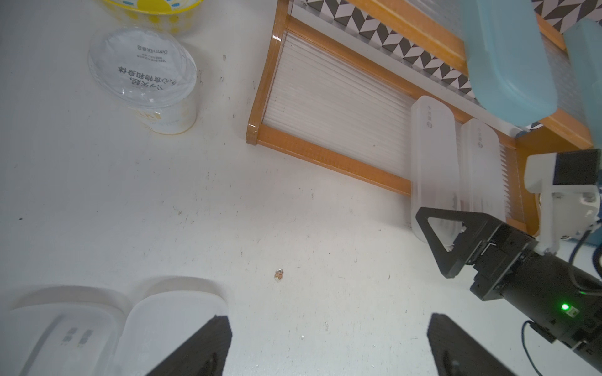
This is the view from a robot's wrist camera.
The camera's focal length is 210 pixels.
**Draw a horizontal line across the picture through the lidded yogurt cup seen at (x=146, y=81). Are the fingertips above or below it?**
below

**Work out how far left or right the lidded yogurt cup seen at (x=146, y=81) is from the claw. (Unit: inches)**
5.5 inches to the left

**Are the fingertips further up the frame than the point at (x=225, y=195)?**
no

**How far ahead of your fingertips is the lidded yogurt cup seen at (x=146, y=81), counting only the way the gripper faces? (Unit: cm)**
13.4 centimeters

